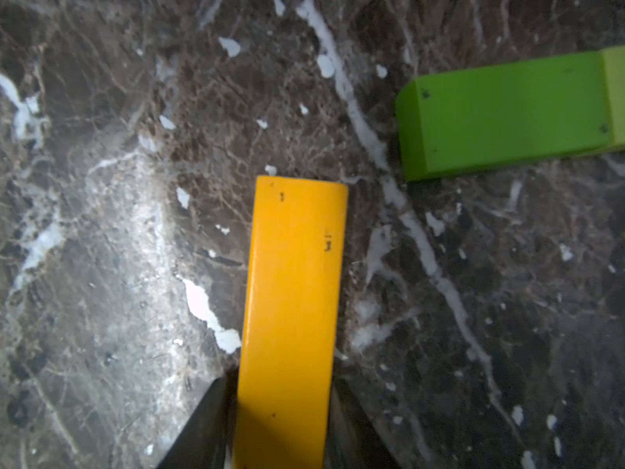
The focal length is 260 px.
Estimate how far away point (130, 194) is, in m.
0.096
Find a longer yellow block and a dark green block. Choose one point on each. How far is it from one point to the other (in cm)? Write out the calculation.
Longer yellow block: pixel (299, 207), depth ~ 8.1 cm
Dark green block: pixel (524, 111), depth ~ 8.5 cm
Gap across the image ~ 7.8 cm
Depth gap = 8.5 - 8.1 = 0.4 cm
Straight-line distance = sqrt(gap across the image**2 + depth gap**2) = sqrt(7.8**2 + 0.4**2) = 7.8 cm
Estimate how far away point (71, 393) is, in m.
0.097
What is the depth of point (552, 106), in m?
0.085
